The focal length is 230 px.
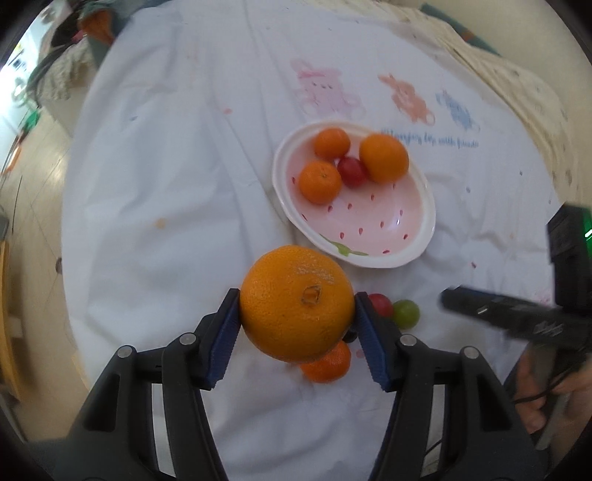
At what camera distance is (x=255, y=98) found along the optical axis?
0.269m

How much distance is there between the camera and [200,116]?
22.9 cm

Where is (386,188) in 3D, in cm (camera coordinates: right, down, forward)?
(11.4, -6.3, 27.0)

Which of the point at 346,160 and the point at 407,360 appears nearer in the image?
the point at 407,360

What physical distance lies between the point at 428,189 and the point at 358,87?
8.67 inches

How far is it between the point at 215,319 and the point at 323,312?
0.047 m

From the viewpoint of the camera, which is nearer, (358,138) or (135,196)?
(135,196)

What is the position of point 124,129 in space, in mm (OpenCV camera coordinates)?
(-218, -136, 203)

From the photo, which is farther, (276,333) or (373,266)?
(373,266)

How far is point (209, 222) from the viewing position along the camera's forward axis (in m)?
0.192

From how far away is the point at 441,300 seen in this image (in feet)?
0.475

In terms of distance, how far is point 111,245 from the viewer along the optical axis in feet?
0.522

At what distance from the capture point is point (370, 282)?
21.9 centimetres

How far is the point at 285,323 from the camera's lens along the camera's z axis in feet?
0.305

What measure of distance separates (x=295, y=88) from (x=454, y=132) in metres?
0.315

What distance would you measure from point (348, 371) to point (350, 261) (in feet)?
0.336

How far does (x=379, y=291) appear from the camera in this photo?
0.713 feet
